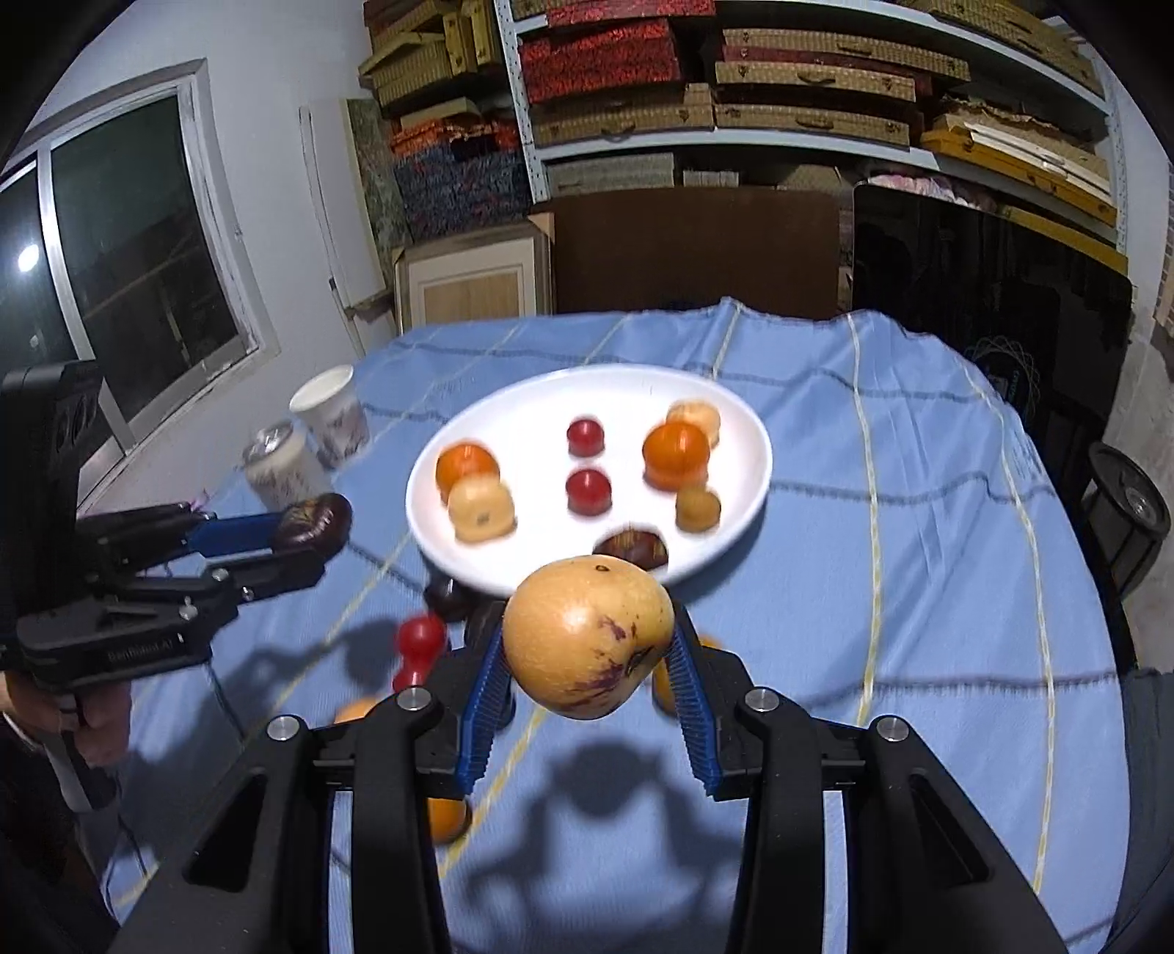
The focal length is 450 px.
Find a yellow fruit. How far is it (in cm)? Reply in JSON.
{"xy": [587, 635], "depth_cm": 9.1}
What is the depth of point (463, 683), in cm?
8.0
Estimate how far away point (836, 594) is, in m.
0.230
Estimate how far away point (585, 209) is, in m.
1.122
